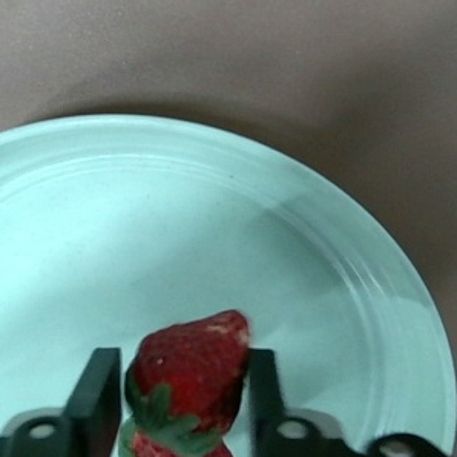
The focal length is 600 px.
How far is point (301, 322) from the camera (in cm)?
19.2
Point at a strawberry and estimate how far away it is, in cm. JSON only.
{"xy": [186, 374], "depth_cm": 14.5}
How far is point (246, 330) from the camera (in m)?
0.161
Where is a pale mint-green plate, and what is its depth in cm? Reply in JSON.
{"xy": [66, 236], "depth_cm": 18.8}
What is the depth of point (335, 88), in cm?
17.6
